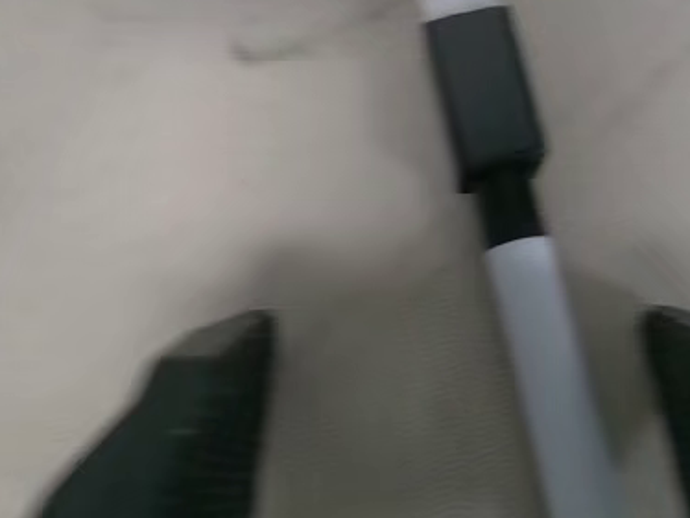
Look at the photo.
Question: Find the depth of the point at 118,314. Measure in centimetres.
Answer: around 11 cm

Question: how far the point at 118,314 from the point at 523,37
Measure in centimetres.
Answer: around 7 cm

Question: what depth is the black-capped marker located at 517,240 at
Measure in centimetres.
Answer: around 9 cm

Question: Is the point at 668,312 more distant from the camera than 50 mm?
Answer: yes

